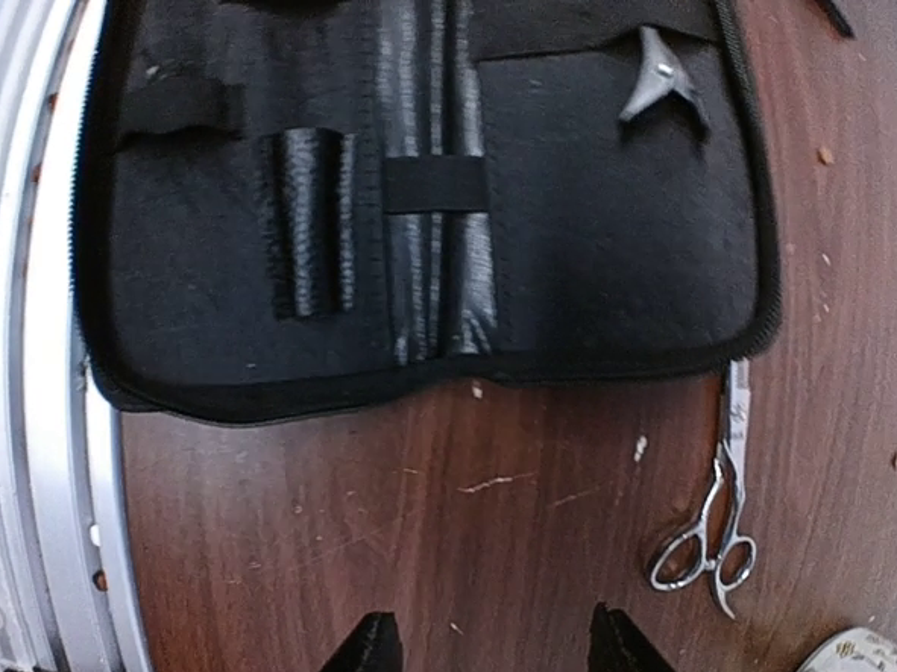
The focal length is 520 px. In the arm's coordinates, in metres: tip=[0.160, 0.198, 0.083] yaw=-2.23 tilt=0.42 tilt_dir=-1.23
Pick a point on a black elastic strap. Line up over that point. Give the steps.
Black elastic strap: pixel (170, 105)
Where the gripper would land: (440, 512)
Gap right in the picture ≈ -0.079 m
Gap up in the picture ≈ 0.126 m
Picture right, in the arm's axes = (cos(yaw), sin(yaw)) = (cos(-2.23), sin(-2.23)) = (-0.612, -0.790)
Picture up, in the arm's axes = (-sin(yaw), cos(yaw)) = (0.790, -0.612)
Move = gap right × picture right + gap up × picture up = -0.079 × (-0.612, -0.790) + 0.126 × (0.790, -0.612) = (0.148, -0.015) m
Target = tip + move = (0.160, 0.198) + (0.148, -0.015) = (0.308, 0.183) m
Distance to move = √(0.148² + (-0.015)²) = 0.149 m
Lined up before the move (within 0.02 m)? 0.149 ≥ 0.02, so no
